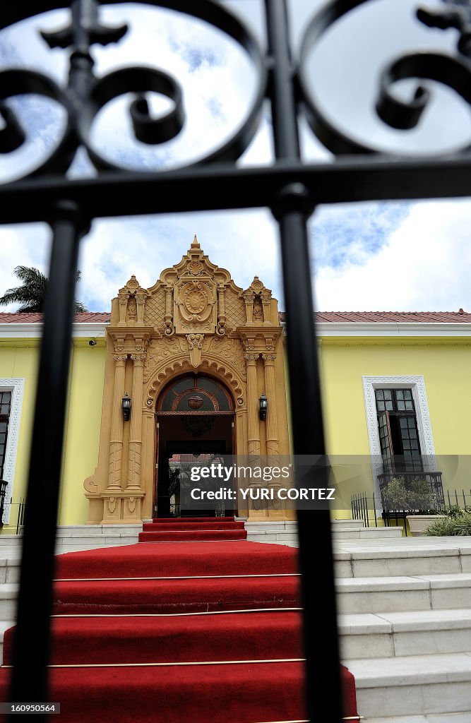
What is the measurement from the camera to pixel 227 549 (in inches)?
208

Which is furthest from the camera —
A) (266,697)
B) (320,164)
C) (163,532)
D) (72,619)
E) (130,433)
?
(130,433)

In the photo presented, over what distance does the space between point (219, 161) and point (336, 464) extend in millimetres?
9840

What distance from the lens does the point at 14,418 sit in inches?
409

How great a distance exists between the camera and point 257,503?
373 inches

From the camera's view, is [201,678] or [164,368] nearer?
[201,678]

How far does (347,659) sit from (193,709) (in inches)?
38.4

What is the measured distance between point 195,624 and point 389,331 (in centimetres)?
909

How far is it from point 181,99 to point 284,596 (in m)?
3.19

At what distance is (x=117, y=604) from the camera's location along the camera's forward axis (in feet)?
10.7

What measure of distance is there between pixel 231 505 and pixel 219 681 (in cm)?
806

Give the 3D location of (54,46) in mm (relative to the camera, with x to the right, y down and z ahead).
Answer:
(-388, -673, 1037)

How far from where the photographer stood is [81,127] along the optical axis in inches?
36.9

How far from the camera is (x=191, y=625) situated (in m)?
2.87

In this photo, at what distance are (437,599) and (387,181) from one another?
3.31 m

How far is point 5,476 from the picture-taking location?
394 inches

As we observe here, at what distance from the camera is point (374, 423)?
10586 mm

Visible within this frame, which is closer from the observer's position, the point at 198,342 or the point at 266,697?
the point at 266,697

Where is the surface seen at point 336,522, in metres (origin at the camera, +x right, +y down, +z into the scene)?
(1.80, 2.88, 8.66)

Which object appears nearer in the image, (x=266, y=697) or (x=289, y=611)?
(x=266, y=697)

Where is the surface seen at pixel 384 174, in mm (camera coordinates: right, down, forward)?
(289, -363, 938)

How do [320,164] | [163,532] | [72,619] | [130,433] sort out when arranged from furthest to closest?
[130,433] > [163,532] > [72,619] > [320,164]

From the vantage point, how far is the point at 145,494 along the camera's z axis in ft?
31.6
